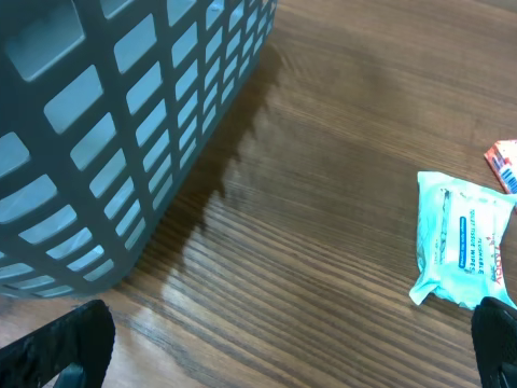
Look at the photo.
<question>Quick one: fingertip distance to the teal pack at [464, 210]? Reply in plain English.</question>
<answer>Straight-line range from the fingertips to the teal pack: 229 mm.</answer>
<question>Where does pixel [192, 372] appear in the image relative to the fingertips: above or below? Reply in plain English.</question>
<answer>In the image, pixel [192, 372] is below the fingertips.</answer>
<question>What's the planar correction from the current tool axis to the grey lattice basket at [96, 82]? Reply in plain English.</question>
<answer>To line the gripper up with the grey lattice basket, it should move 74 mm left and 53 mm up.</answer>
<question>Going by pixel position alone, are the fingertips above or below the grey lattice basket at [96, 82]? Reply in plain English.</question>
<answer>In the photo, the fingertips are below the grey lattice basket at [96, 82].</answer>
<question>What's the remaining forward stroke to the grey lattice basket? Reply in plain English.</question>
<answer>The approach-axis offset between the TCP and the grey lattice basket is 65 mm.</answer>
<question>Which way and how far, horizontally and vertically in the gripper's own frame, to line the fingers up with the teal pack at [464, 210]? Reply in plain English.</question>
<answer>Aligning the claw with the teal pack at [464, 210] in the gripper's frame takes 136 mm right and 62 mm down.</answer>
